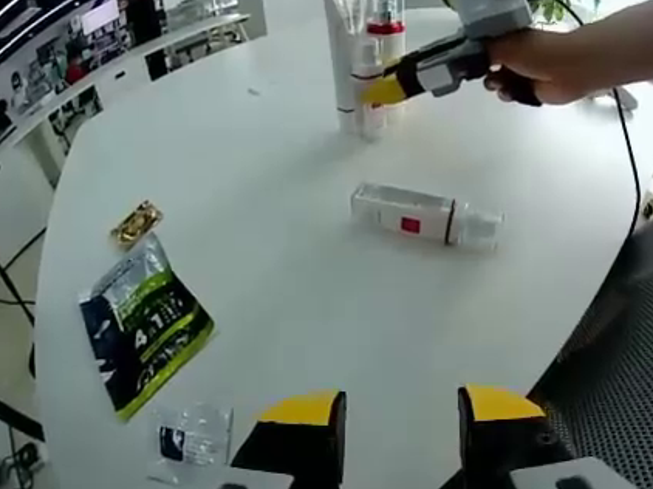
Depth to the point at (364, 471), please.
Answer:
14.8 cm.
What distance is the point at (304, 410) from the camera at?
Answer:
9.3 cm.
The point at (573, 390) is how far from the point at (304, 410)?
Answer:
17.1 cm.
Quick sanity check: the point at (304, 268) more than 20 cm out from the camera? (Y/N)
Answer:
Y.
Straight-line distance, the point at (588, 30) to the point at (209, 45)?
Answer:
403.7 cm.
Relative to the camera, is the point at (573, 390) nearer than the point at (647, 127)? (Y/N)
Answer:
Y.
